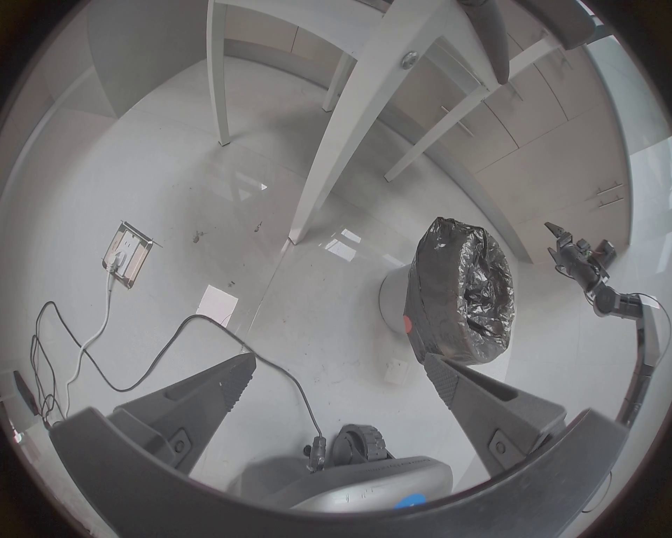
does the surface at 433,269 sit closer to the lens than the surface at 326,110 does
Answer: Yes.
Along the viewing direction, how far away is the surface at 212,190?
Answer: Approx. 34.9 cm.
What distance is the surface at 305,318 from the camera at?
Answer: Approx. 38.4 cm.
